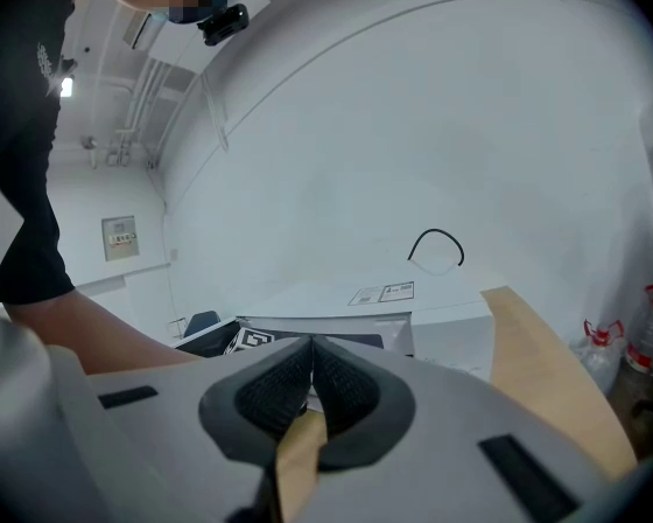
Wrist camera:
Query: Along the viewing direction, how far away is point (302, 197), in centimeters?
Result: 82.6 centimeters
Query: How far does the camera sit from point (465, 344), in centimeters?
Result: 13.6 centimeters
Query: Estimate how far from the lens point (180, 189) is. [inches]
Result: 57.5 inches
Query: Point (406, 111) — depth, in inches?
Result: 21.0 inches
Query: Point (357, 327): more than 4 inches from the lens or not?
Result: Yep
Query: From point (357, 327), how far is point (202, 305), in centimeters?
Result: 200.0 centimeters
